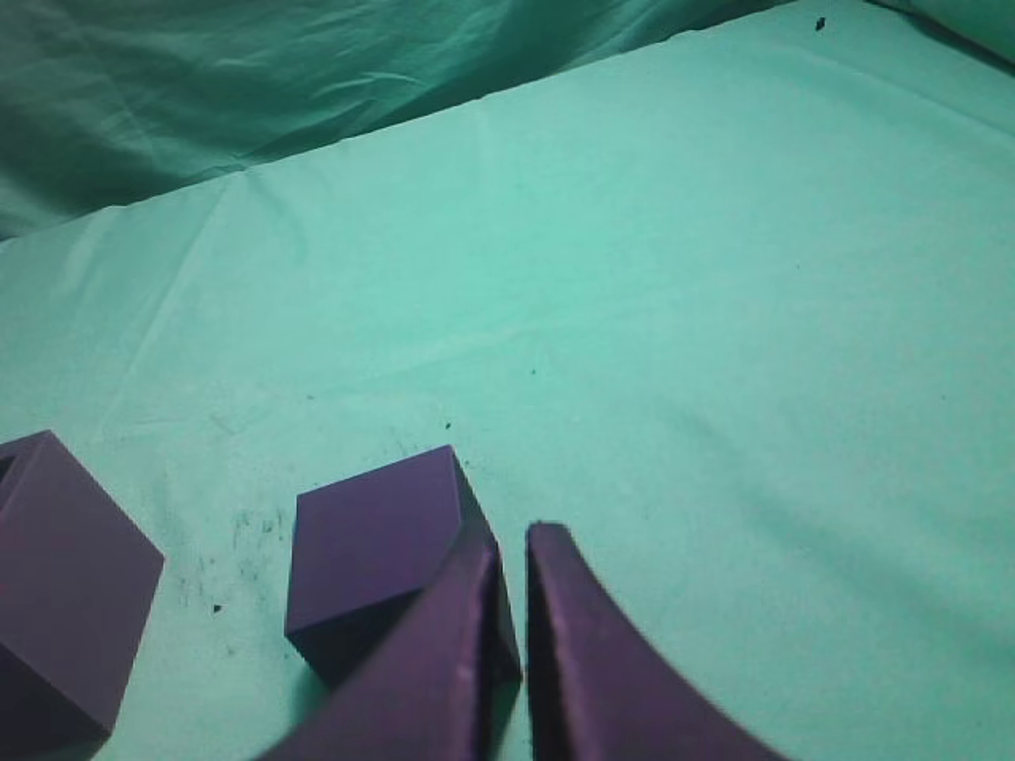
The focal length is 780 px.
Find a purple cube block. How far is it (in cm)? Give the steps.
Position in the image: (379, 547)
Edges: (286, 624), (452, 452)
Size in the image = √((452 - 286)² + (624 - 452)²) = 239 px
Physical size ≈ 6.8 cm
Distance = focal length · physical size / size in the image = 780 · 6.8 / 239 = 22.2 cm
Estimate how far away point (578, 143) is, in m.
0.532
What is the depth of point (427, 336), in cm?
40.0
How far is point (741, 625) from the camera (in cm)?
23.0
